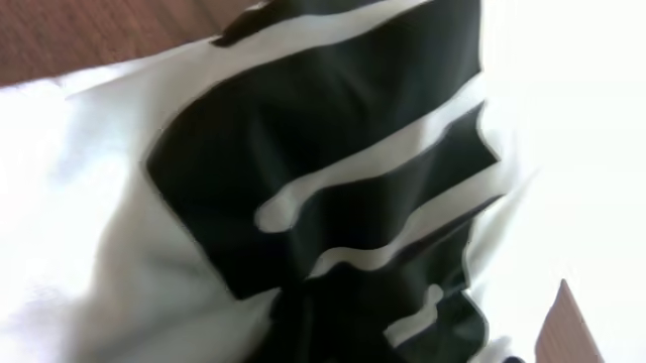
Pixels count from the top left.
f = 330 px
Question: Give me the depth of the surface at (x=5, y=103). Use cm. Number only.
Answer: 7.7

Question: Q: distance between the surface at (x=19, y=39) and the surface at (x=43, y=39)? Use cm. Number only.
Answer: 0.5

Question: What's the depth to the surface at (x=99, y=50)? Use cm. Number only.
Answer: 9.0

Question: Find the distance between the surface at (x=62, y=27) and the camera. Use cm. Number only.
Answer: 8.6

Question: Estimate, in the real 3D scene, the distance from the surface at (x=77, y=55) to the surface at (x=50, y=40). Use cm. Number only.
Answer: 0.6

